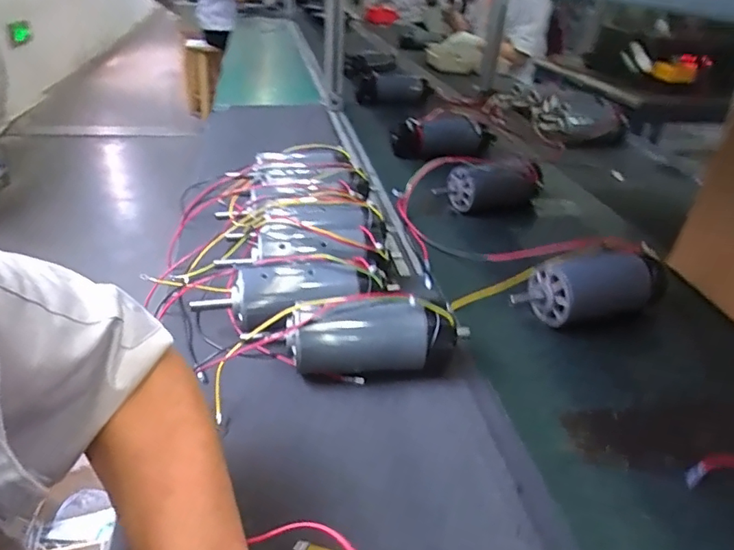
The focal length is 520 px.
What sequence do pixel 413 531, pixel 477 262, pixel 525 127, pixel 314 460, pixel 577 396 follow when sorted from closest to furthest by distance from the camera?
pixel 413 531 < pixel 314 460 < pixel 577 396 < pixel 477 262 < pixel 525 127

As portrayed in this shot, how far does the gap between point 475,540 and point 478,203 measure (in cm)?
74.4

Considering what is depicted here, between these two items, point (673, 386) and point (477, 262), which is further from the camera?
point (477, 262)

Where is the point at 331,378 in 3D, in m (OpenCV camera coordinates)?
(-0.037, 0.109, 0.545)

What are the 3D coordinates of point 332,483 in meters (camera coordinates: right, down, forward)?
(-0.030, 0.179, 0.449)

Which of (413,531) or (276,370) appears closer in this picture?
(413,531)

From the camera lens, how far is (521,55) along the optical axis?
2509 mm

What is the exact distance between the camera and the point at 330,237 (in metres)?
0.65

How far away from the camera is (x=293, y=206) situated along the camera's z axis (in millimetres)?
759

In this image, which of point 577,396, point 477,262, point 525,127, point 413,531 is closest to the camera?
point 413,531

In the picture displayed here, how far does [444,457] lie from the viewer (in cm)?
46.8

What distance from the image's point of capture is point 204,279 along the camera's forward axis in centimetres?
64.4

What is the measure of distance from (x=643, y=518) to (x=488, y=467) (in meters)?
0.13

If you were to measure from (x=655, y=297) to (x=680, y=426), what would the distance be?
20.0 cm

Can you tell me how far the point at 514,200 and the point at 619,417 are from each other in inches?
21.01

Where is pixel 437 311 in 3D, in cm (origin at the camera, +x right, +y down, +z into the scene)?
(7.3, 3.7, 53.3)

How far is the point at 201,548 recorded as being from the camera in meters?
0.27

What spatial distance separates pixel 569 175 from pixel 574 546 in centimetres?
94.3

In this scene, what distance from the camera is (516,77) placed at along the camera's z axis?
6.995 ft

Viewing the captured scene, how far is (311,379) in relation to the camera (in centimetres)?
54.4

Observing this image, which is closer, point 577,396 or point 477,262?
point 577,396

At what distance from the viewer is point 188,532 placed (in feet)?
0.90

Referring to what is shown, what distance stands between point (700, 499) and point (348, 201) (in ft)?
1.78
